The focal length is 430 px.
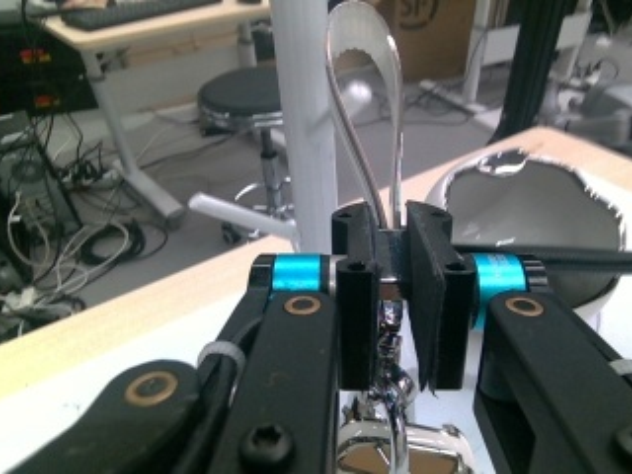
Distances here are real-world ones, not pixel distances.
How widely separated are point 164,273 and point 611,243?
1.277 metres

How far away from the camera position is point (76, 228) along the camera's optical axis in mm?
1518

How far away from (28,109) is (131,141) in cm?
71.1

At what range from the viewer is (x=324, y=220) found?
18.5cm

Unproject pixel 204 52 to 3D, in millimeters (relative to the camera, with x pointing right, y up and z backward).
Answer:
(-424, 708, -1675)

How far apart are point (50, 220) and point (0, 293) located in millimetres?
275

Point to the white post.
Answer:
[303,119]

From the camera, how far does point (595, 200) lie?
28.4cm

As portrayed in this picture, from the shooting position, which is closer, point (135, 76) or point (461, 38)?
point (135, 76)

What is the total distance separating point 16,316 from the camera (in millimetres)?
1240

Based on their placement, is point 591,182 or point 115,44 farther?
point 115,44

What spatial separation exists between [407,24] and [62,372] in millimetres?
2434

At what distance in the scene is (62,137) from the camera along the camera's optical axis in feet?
6.676

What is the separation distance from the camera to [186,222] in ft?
5.063

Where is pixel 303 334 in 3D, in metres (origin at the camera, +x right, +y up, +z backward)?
(-0.002, -0.015, -0.068)

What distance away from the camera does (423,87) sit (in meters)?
2.454

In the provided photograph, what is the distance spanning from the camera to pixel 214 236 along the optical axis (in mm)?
1478
